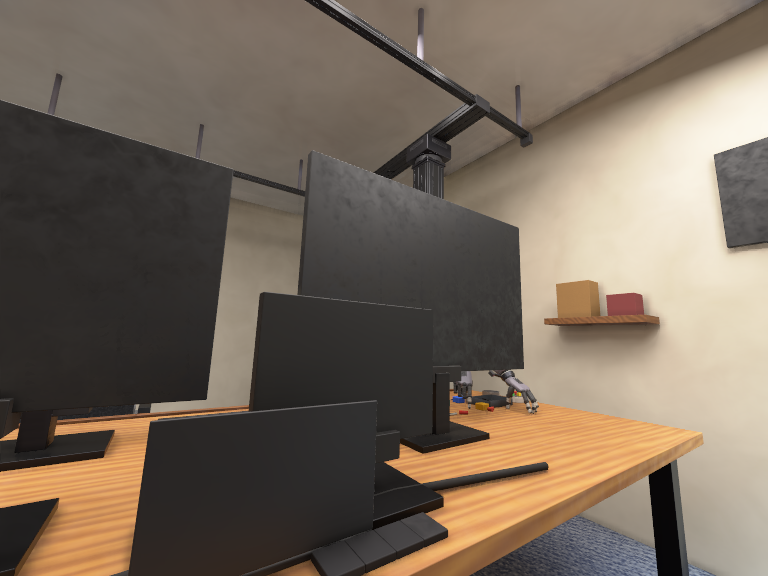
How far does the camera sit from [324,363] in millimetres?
574

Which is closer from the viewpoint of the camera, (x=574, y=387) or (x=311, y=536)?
(x=311, y=536)

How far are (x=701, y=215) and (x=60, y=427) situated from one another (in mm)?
2887

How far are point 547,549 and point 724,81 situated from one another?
2.618 meters

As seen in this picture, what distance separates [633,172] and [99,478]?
2732mm

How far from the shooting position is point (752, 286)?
1517 millimetres

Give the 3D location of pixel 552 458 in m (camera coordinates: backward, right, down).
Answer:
(-0.853, 0.450, 0.455)

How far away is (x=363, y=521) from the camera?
0.480m

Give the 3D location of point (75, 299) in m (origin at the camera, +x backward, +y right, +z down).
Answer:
(-0.494, -0.476, 0.018)

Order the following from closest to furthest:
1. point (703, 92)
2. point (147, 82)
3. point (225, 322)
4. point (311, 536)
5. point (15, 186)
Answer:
point (311, 536) < point (15, 186) < point (703, 92) < point (147, 82) < point (225, 322)

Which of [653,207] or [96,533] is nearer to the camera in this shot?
[96,533]

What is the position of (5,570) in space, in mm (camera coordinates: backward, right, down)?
(-372, -441, 329)

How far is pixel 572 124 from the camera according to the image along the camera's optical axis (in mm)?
2328

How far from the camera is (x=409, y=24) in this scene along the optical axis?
1.780 m

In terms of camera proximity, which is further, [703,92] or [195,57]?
[195,57]

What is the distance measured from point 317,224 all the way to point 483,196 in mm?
2448

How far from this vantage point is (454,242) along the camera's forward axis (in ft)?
3.761

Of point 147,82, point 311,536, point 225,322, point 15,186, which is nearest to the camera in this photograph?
point 311,536

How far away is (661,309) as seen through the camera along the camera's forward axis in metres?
1.785

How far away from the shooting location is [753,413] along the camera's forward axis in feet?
4.818

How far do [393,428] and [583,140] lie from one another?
2.499 m

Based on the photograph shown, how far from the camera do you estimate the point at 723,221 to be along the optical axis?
5.256 feet

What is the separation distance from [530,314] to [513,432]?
1.515 m
